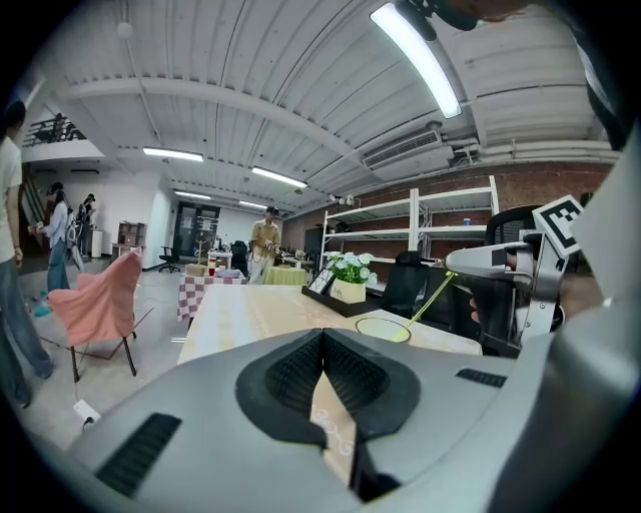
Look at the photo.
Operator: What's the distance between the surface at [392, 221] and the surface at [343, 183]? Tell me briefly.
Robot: Somewhere around 1.64 metres.
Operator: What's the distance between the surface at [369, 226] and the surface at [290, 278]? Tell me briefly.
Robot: Somewhere around 1.89 metres.
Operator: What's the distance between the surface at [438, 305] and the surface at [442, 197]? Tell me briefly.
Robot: Somewhere around 1.24 metres.
